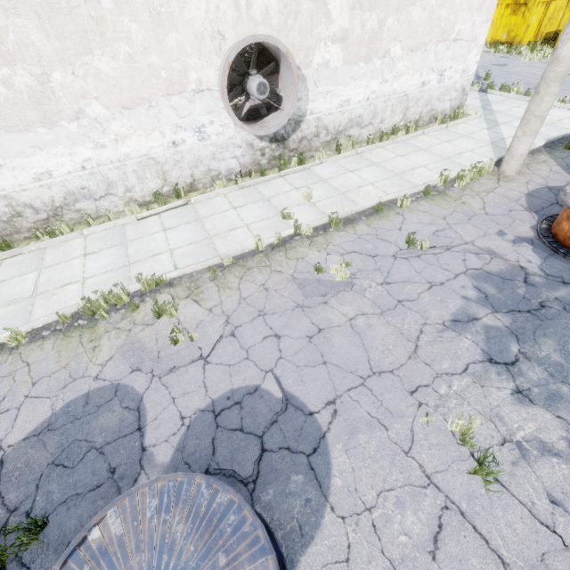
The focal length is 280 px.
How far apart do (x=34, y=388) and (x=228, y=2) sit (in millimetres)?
9024

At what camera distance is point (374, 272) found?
19.4 ft

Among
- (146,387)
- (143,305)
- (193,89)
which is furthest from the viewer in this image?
(193,89)

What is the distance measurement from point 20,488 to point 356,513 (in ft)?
14.0

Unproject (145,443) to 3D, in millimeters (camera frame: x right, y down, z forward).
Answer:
(-1932, 2204, 3951)

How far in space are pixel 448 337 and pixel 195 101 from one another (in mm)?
8223

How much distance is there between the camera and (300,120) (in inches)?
361

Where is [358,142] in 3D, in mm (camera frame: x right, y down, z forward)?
(2741, -5300, 10633)

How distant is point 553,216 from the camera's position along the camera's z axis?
6613mm

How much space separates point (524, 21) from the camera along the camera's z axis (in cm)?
1945

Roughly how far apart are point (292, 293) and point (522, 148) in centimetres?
757

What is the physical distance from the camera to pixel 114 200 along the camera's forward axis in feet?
27.1

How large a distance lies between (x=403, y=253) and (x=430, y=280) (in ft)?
3.00

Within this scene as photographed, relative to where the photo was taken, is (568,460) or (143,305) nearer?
(568,460)

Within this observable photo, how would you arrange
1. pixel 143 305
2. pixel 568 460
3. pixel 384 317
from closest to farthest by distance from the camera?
pixel 568 460 → pixel 384 317 → pixel 143 305

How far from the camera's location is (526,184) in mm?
7766

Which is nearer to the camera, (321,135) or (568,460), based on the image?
(568,460)

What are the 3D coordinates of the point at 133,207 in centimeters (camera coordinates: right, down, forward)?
(-433, -220, 813)

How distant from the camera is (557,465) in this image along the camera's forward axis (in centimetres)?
340

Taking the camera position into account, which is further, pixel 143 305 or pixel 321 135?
pixel 321 135

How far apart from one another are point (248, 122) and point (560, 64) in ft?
25.1

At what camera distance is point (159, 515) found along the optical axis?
268 centimetres

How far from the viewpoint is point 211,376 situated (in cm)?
458
